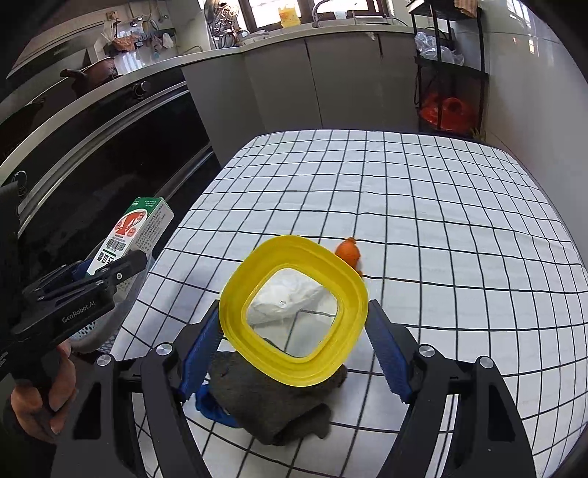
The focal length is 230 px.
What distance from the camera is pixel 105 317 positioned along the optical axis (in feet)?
0.726

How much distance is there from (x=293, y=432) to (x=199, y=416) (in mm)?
91

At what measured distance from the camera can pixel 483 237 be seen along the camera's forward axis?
0.692 ft

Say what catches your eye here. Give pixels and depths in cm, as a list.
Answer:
- dark cloth (279, 405): 11.2 cm
- yellow lid (294, 313): 20.0 cm

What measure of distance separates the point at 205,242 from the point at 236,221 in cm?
5.5

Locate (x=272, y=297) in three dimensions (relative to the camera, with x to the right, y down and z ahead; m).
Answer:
(-0.020, 0.041, 0.199)

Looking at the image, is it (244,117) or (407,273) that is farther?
(244,117)

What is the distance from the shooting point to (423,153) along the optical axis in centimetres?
35.3

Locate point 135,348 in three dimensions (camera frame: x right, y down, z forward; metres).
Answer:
(-0.197, 0.121, 0.210)

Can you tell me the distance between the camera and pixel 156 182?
598mm

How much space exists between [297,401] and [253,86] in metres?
1.358

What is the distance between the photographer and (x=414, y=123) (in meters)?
0.916

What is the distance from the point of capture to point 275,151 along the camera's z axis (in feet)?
1.516

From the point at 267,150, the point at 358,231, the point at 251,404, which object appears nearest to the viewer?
the point at 251,404

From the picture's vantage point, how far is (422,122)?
778 mm

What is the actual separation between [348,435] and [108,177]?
2.321ft

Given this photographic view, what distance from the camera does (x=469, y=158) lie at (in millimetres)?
323

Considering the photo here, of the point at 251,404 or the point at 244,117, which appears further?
the point at 244,117
